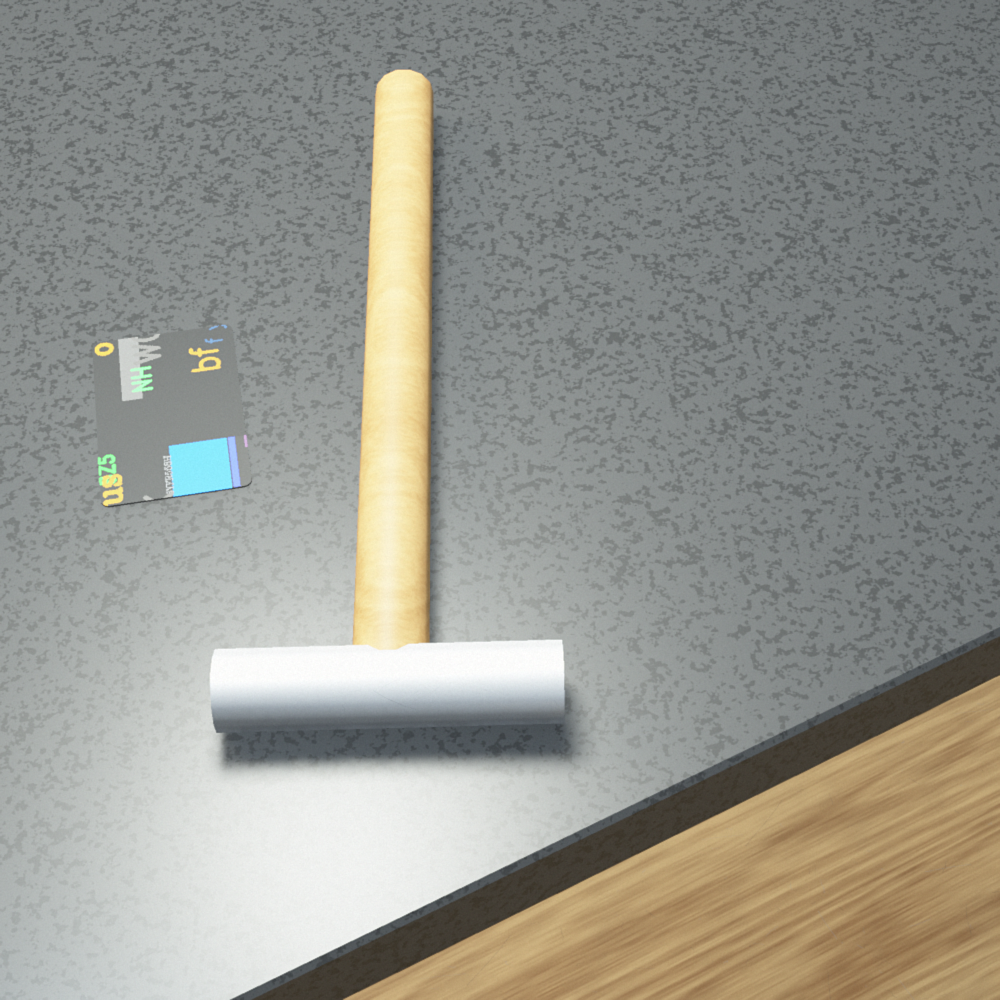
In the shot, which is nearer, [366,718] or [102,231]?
[366,718]

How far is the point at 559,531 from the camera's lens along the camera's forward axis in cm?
65.2

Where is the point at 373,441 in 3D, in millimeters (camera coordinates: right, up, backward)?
(-44, 20, -650)

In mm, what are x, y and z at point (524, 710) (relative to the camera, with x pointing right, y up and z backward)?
(8, -66, -582)

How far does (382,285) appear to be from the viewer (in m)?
0.703

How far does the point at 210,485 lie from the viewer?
66.9 centimetres

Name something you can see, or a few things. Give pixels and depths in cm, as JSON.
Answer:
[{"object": "card", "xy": [169, 416], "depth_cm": 69.2}]

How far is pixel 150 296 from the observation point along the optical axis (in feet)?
2.420

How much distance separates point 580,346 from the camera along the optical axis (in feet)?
2.342

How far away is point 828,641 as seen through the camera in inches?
24.32

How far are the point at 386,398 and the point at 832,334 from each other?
0.178m

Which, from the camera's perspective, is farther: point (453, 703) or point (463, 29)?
point (463, 29)

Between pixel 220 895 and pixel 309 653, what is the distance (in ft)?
0.260

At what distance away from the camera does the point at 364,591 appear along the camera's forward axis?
60.7 centimetres

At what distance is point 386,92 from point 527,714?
31.7cm

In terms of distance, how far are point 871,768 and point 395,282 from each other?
42.57 inches

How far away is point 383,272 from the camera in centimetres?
70.8

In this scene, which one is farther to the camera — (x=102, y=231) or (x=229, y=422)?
(x=102, y=231)
